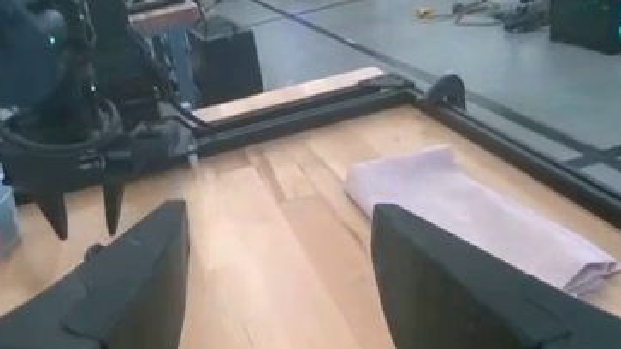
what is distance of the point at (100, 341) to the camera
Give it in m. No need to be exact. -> 0.06 m
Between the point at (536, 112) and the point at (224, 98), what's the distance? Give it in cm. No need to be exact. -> 145 cm
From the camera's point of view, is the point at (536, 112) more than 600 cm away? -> nope
